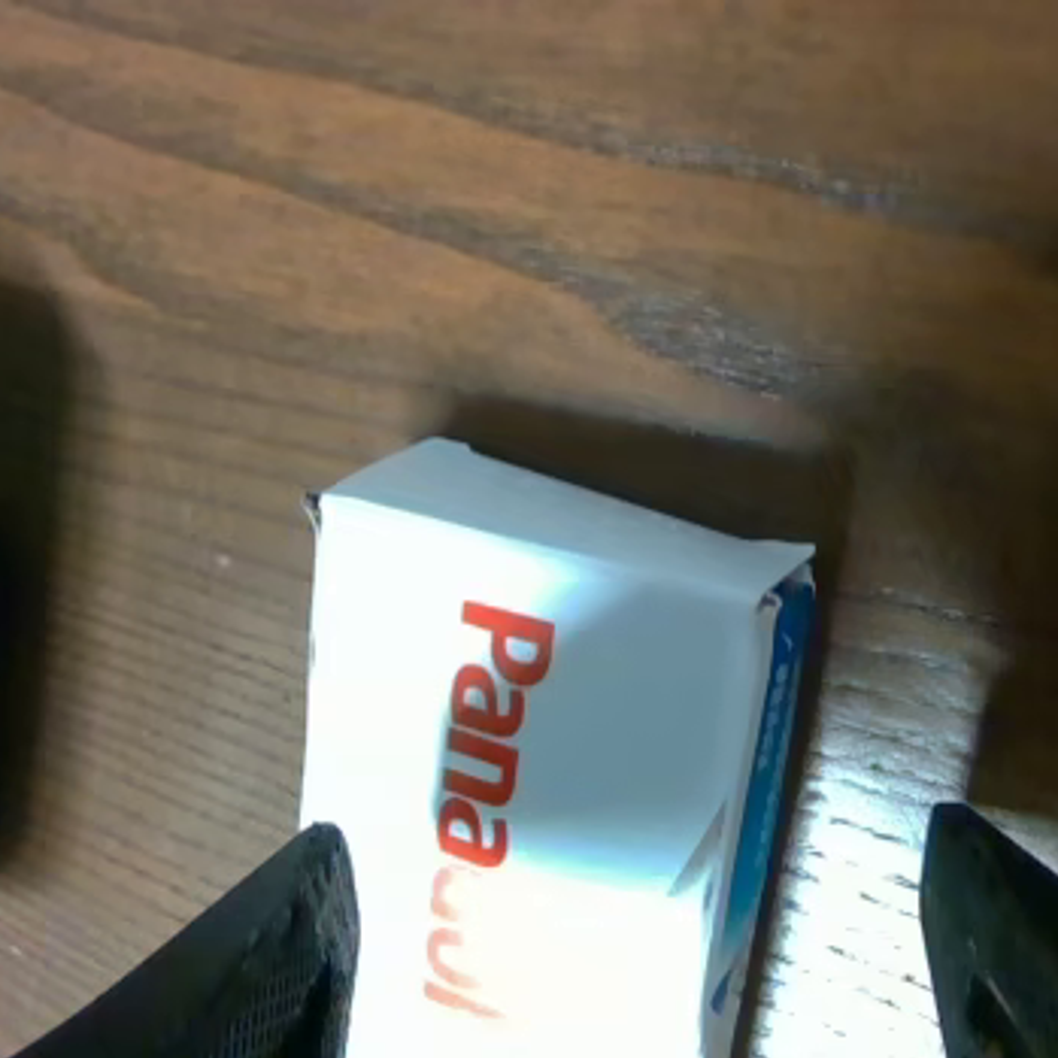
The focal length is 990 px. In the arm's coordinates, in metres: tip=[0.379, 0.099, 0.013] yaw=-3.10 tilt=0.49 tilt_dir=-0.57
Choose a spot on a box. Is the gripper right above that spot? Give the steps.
Box: pixel (556, 635)
Where the gripper would land: (627, 890)
Gap right in the picture ≈ -0.007 m
Gap up in the picture ≈ 0.025 m
Picture right, in the arm's axes = (cos(yaw), sin(yaw)) = (cos(-3.10), sin(-3.10)) = (-0.999, -0.042)
Picture up, in the arm's axes = (-sin(yaw), cos(yaw)) = (0.042, -0.999)
Move = gap right · picture right + gap up · picture up = -0.007 · (-0.999, -0.042) + 0.025 · (0.042, -0.999) = (0.008, -0.025) m
New position = tip + move = (0.379, 0.099) + (0.008, -0.025) = (0.387, 0.074) m
Length of the move = √(0.008² + (-0.025)²) = 0.026 m
Lined up (within 0.02 m)? 0.026 ≥ 0.02, so no
